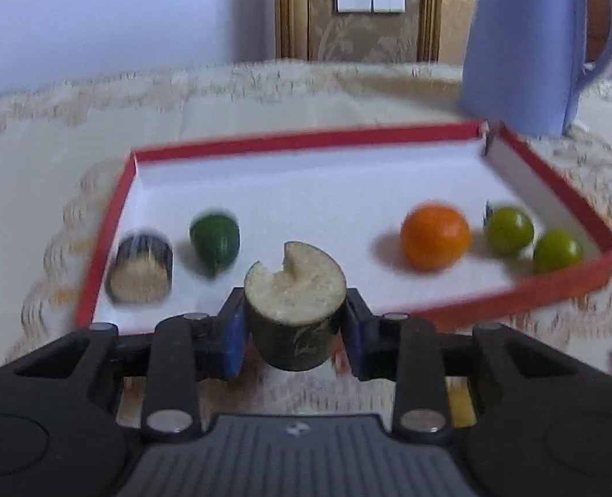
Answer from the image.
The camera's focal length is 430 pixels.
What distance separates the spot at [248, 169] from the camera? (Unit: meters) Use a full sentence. From the viewpoint of this photo, the spot at [248, 169] is 0.332 meters away.
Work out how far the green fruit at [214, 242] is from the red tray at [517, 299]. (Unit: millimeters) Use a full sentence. Between the green fruit at [214, 242] and the red tray at [517, 299], the distance is 170 millimeters.
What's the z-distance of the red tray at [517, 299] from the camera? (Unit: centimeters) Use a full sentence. From where the picture was taken, the red tray at [517, 299] is about 21.0 centimeters away.
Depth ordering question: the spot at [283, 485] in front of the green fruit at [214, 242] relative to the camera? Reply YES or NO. YES.
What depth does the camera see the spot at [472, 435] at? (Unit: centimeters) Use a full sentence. From the viewpoint of this photo, the spot at [472, 435] is 5.8 centimeters away.
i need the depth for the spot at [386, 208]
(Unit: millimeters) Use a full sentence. In this image, the depth of the spot at [386, 208] is roughly 307 millimeters.
